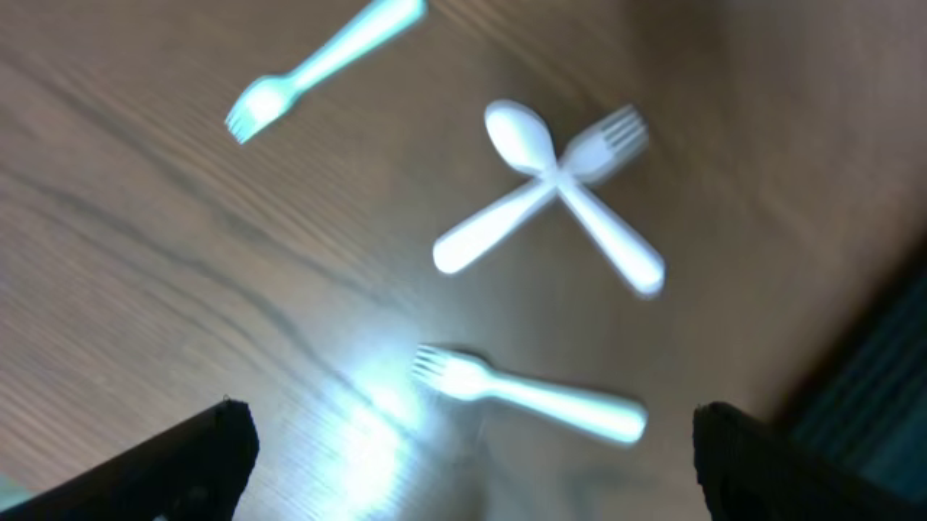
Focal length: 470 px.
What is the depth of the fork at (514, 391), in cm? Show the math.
Real size ~ 16.1 cm
Opposite edges: (413, 363), (643, 427)
Apparent size = sqrt((643 - 413)**2 + (427 - 363)**2) = 239 px
Distance = focal length * real size / apparent size = 470 * 16.1 / 239 = 31.7 cm
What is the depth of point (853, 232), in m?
0.308
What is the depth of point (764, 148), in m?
0.309
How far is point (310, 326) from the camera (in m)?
0.326
